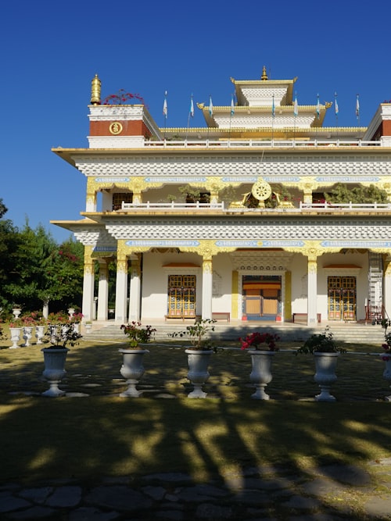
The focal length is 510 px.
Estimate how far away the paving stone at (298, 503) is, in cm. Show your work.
Edge pixels: (281, 503), (319, 505)
True span ~ 26.7 cm
Apparent span = sqrt((319 - 281)**2 + (505 - 503)**2) = 38 px
Distance = focal length * true span / apparent span = 510 * 26.7 / 38 = 358.3 cm
